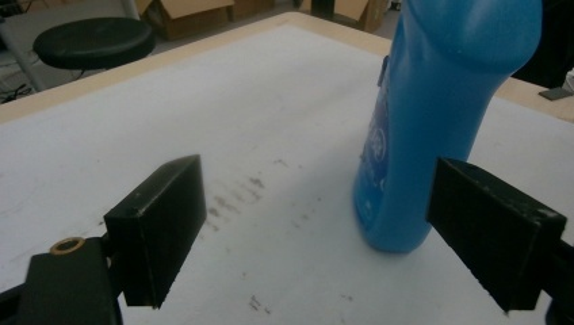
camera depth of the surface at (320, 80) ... 396 mm
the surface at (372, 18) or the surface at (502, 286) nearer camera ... the surface at (502, 286)
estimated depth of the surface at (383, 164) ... 177 mm
